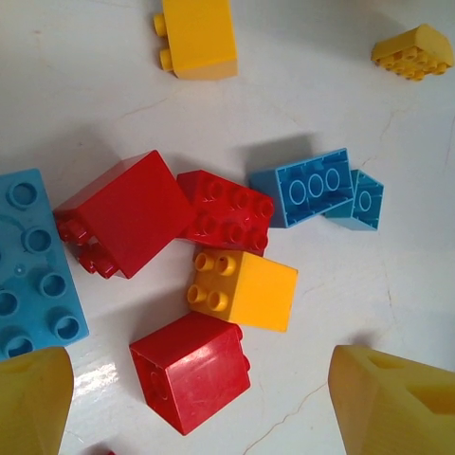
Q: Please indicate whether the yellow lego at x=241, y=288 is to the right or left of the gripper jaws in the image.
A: Right
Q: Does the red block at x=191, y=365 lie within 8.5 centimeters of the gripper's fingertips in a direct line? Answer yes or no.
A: Yes
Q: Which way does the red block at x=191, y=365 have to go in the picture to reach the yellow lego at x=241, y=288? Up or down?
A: Up
